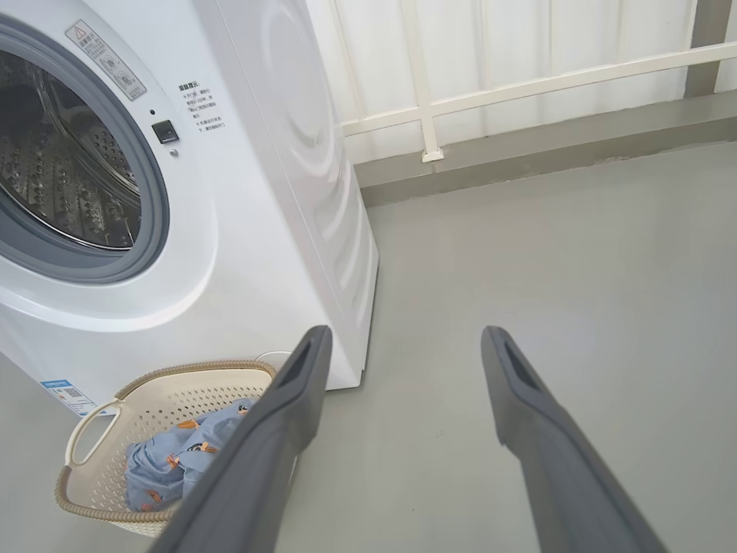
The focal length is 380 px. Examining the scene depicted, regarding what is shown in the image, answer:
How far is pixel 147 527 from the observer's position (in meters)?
0.433

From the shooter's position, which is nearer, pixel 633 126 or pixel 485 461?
pixel 485 461

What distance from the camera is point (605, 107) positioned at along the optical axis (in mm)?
1176

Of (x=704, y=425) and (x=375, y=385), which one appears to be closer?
(x=704, y=425)

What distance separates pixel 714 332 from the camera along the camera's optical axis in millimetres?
530

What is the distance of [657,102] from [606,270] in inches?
33.80

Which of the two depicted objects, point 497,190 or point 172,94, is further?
point 497,190

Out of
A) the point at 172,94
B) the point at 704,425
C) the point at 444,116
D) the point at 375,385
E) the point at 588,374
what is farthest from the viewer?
the point at 444,116

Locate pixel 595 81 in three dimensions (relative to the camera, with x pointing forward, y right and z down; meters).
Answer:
(1.036, 0.652, -0.563)

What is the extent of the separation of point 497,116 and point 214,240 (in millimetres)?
1090

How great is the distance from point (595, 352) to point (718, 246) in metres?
0.374

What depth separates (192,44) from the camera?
0.348 metres

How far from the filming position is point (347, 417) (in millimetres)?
602

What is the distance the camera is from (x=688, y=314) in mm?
567

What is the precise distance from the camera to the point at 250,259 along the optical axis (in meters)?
0.481

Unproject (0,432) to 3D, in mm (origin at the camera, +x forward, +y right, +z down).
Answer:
(816, -781, 332)

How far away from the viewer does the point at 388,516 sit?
463 millimetres

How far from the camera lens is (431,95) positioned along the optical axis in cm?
111.9

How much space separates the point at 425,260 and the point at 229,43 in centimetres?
61.8

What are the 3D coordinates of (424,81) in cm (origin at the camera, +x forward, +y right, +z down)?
(107.6, 16.0, -55.8)

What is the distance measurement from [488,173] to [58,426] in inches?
47.34

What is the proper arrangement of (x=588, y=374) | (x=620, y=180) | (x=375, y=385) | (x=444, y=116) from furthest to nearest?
(x=444, y=116) → (x=620, y=180) → (x=375, y=385) → (x=588, y=374)

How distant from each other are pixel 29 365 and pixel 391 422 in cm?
61.5
